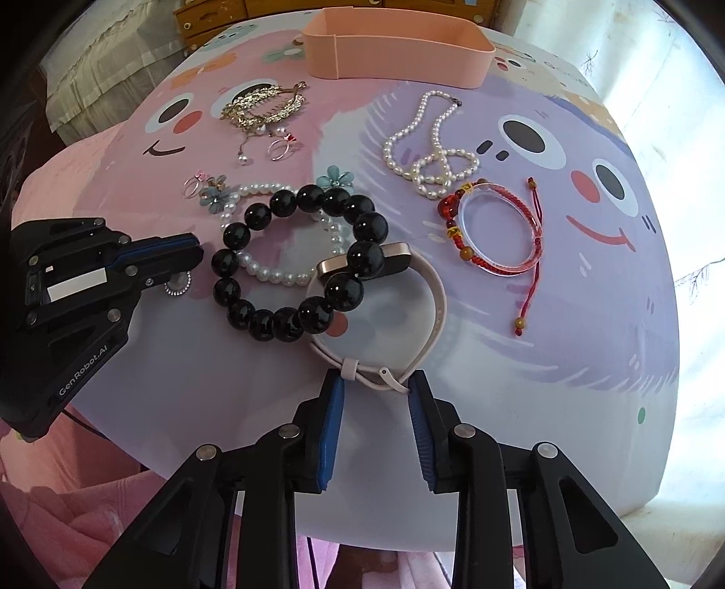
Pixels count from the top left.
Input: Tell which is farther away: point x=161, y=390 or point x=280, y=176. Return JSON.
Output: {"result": "point x=280, y=176"}
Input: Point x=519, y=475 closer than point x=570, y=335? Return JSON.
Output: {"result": true}
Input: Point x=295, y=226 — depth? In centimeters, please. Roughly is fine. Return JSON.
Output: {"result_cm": 15}
